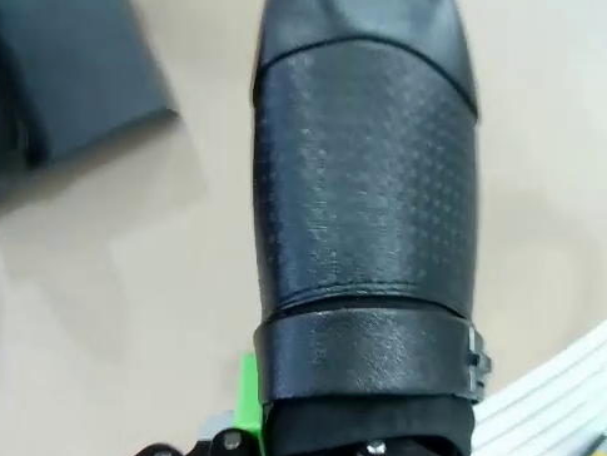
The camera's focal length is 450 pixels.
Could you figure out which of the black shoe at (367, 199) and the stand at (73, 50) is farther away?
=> The stand.
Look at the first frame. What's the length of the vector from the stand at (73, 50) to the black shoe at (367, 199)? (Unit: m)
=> Approx. 0.331 metres.
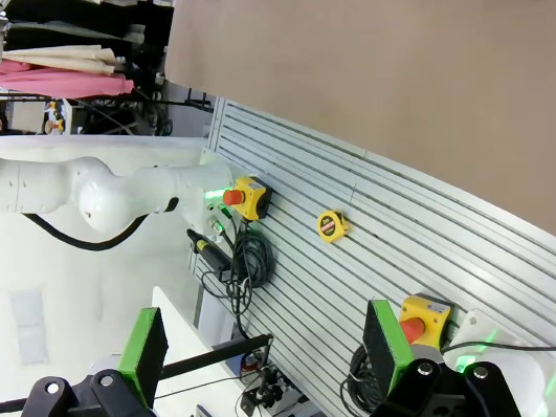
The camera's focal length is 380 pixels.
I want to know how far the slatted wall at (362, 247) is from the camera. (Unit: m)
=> Approx. 0.701 metres.
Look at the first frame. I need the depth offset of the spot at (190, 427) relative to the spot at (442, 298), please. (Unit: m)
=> Approx. 0.246 metres.
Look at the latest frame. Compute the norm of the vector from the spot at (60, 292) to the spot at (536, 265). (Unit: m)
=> Approx. 2.169 metres.
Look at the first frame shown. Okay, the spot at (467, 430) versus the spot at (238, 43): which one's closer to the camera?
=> The spot at (467, 430).
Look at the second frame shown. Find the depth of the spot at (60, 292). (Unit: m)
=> Approx. 1.867 metres.
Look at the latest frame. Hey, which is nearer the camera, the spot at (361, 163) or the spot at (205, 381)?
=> The spot at (361, 163).
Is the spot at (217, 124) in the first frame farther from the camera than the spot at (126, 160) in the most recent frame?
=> Nope.
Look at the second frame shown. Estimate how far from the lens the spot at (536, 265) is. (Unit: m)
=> Approx. 0.455 metres.
